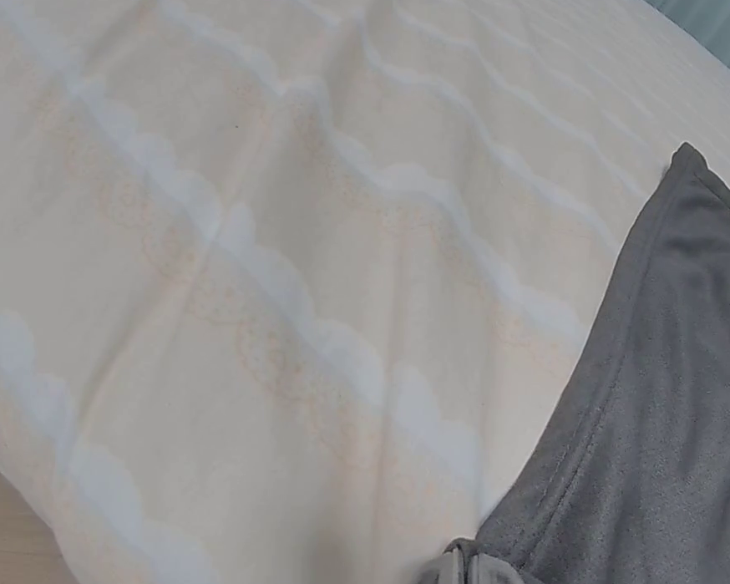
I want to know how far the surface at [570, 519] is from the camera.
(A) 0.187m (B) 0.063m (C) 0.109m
(C)
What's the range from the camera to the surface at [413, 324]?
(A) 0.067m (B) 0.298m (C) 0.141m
(C)
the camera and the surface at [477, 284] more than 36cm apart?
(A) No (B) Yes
(A)
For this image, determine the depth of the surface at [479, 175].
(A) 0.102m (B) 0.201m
(B)
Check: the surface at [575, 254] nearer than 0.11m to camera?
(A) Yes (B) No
(B)
